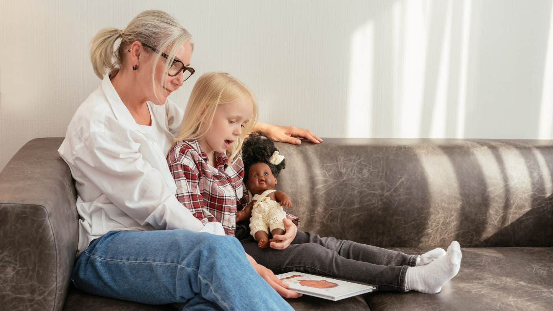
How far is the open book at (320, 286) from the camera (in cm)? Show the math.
Endpoints: (276, 275), (369, 292)
True span ≈ 26.1 cm
Span in pixels = sqrt((369 - 276)^2 + (292 - 275)^2) = 95 px
Focal length ≈ 520 px
Depth = focal length * true span / span in pixels = 520 * 26.1 / 95 = 142.9 cm
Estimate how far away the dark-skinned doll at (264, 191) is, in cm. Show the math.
Endpoints: (269, 139), (261, 248)
True span ≈ 37.5 cm
Span in pixels = sqrt((269 - 261)^2 + (248 - 139)^2) = 109 px
Depth = focal length * true span / span in pixels = 520 * 37.5 / 109 = 178.9 cm
